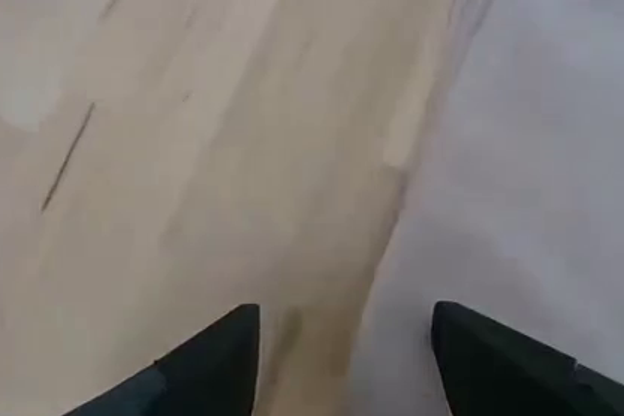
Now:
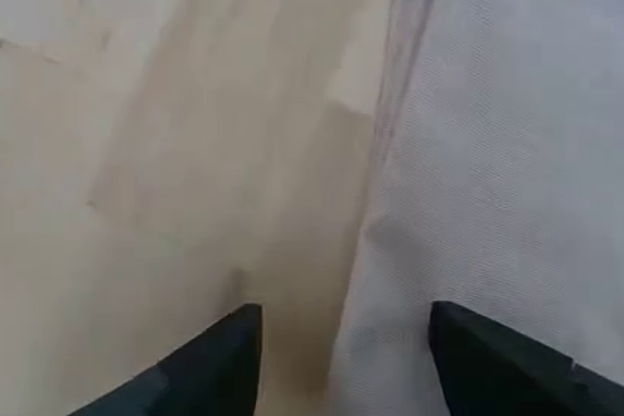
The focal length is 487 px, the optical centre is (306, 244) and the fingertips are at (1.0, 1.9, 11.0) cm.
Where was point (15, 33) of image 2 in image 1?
[104, 94]
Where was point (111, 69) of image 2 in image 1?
[188, 126]
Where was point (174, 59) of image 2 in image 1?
[243, 116]
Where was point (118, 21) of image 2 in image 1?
[196, 83]
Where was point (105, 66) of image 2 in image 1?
[183, 123]
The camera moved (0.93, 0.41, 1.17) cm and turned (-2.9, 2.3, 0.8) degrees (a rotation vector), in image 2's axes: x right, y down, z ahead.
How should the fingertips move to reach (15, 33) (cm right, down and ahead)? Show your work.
Match in image 1: (104, 94)
Lens distortion: small
With the camera's turn undone = (104, 94) rotated by (2.9, -2.3, -0.8) degrees = (75, 67)
Parallax in x = 75 − 15 = 60 px
Pixels from centre = 75 − 306 = -231 px
Depth = (focal length × move right − pixels from centre × move ahead) ÷ parallax = (487 × 0.93 − (-231) × 1.17) ÷ 60 = (452.91 − (-270.27)) ÷ 60 = 723.18 ÷ 60 = 12.1 cm
Right of the camera = (x − centre x) × depth ÷ focal length = (15 − 306) × 12.1 ÷ 487 = -7.2 cm
Down from the camera = (y − centre y) × depth ÷ focal length = (33 − 244) × 12.1 ÷ 487 = -5.2 cm
Offset = (right, down, depth) − fingertips = (-7.2, -5.2, 12.1) − (1.0, 1.9, 11.0) = (-8.2, -7.1, 1.1) cm
Between the fingers? no
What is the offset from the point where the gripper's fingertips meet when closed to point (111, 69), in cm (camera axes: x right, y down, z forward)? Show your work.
Match in image 1: (188, 126)
Lens distortion: small
With the camera's turn undone = (188, 126) rotated by (2.9, -2.3, -0.8) degrees = (163, 100)
Parallax in x = 163 − 111 = 52 px
Pixels from centre = 163 − 306 = -143 px
Depth = (focal length × move right − pixels from centre × move ahead) ÷ parallax = (487 × 0.93 − (-143) × 1.17) ÷ 52 = (452.91 − (-167.31)) ÷ 52 = 620.22 ÷ 52 = 11.9 cm
Right of the camera = (x − centre x) × depth ÷ focal length = (111 − 306) × 11.9 ÷ 487 = -4.8 cm
Down from the camera = (y − centre y) × depth ÷ focal length = (69 − 244) × 11.9 ÷ 487 = -4.3 cm
Offset = (right, down, depth) − fingertips = (-4.8, -4.3, 11.9) − (1.0, 1.9, 11.0) = (-5.8, -6.2, 0.9) cm
Between the fingers? no
